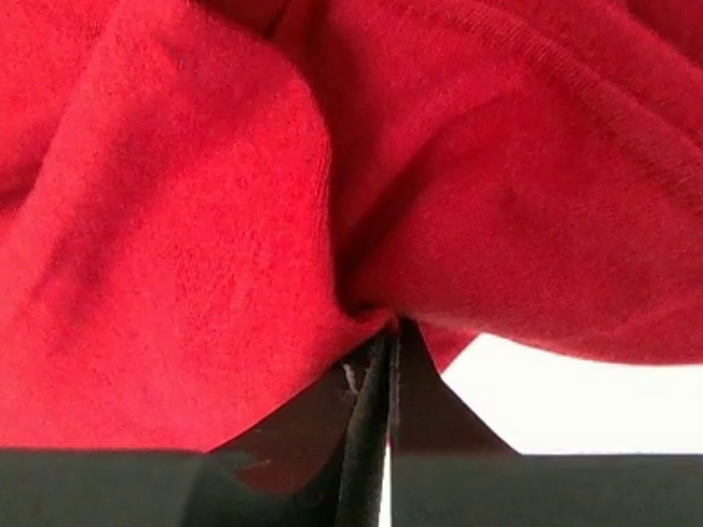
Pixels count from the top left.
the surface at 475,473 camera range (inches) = 1.3
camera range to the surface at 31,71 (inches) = 6.6
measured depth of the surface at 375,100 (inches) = 5.6
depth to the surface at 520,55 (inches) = 5.1
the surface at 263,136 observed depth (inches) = 5.7
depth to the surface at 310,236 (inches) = 5.6
